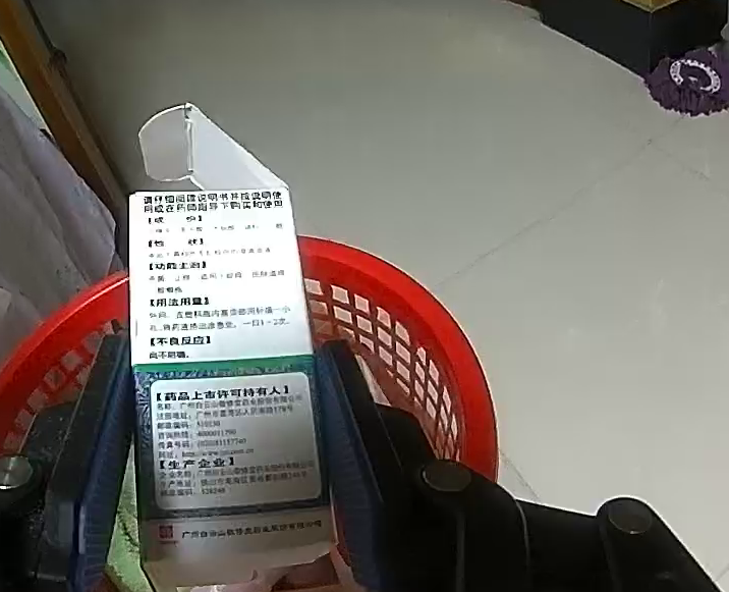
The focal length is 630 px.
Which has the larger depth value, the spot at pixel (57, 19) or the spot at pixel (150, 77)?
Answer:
The spot at pixel (57, 19), it's more distant.
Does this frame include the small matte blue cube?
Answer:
No
